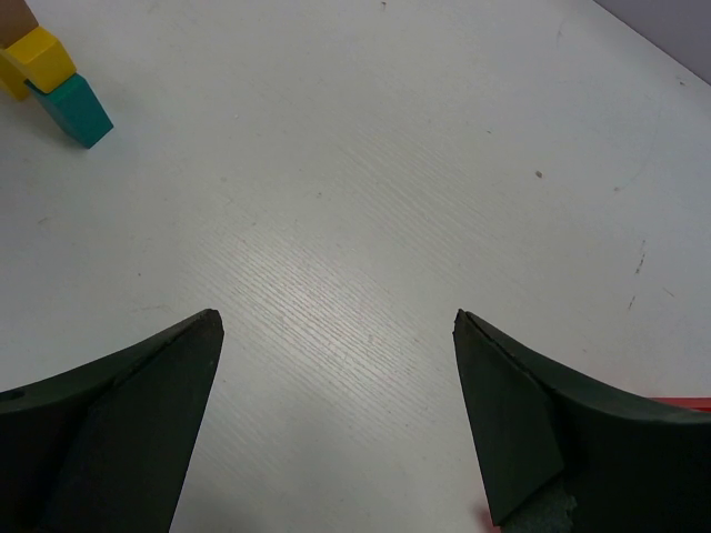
[INFO] the spot at pixel (482, 134) z-depth: 14.5 inches
[INFO] sensor-to-spot at pixel (350, 434) distance: 11.2 inches
[INFO] measured depth of the spot at pixel (399, 409): 11.5 inches
